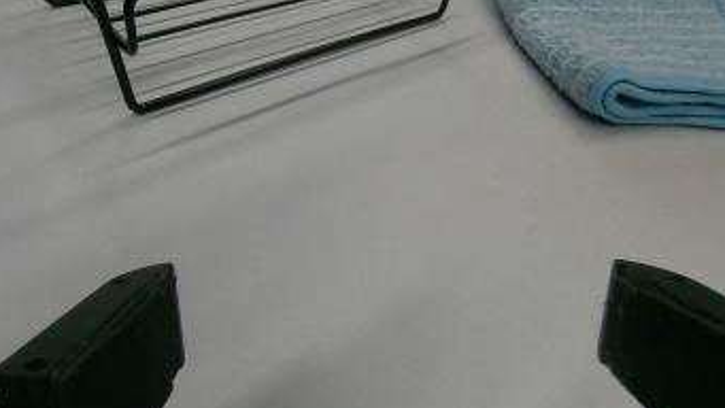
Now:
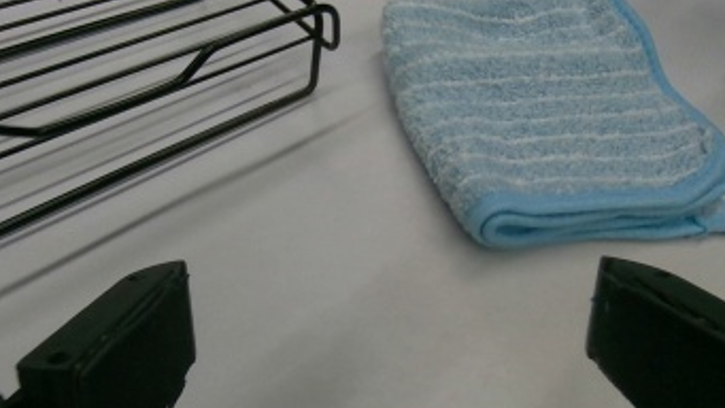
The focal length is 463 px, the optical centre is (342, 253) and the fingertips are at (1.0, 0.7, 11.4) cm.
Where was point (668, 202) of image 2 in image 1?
out of view
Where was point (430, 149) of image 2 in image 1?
[551, 50]
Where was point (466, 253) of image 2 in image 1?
[583, 126]
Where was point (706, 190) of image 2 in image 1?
out of view
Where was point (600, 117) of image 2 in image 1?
[681, 38]
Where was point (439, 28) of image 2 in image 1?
out of view
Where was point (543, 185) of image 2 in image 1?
[647, 70]
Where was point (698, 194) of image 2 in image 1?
out of view
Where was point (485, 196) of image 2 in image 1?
[607, 70]
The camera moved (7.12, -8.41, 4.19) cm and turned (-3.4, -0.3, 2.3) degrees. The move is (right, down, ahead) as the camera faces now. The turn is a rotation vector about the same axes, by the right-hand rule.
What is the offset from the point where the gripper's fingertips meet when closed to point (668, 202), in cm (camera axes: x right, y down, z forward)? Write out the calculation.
Match in image 1: out of view, so can't triangulate
Estimated depth ≈ 18.7 cm
Right of the camera = (x - centre x) × depth / focal length = (668 - 342) × 18.7 / 463 = 13.2 cm
Down from the camera = (y - centre y) × depth / focal length = (202 - 253) × 18.7 / 463 = -2.1 cm
Offset = (right, down, depth) - fingertips = (13.2, -2.1, 18.7) - (1.0, 0.7, 11.4) = (12.2, -2.8, 7.3) cm
Would closing now pinch that exact spot? no
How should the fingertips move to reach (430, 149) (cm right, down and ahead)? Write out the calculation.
Match in image 1: (551, 50)
Lens distortion: small
With the camera's turn undone = (551, 50) rotated by (3.4, 0.3, -2.3) degrees = (551, 7)
Parallax in y = 7 - 149 = -142 px
Pixels from centre = 7 - 253 = -246 px
Depth = (focal length × move down - pixels from centre × move ahead) / parallax = (463 × (-8.41) - (-246) × 4.19) / (-142) = (-3893.83 - (-1030.74)) / (-142) = -2863.09 / (-142) = 20.2 cm
Right of the camera = (x - centre x) × depth / focal length = (430 - 342) × 20.2 / 463 = 3.8 cm
Down from the camera = (y - centre y) × depth / focal length = (149 - 253) × 20.2 / 463 = -4.5 cm
Offset = (right, down, depth) - fingertips = (3.8, -4.5, 20.2) - (1.0, 0.7, 11.4) = (2.8, -5.2, 8.8) cm
Would closing now pinch that exact spot? no
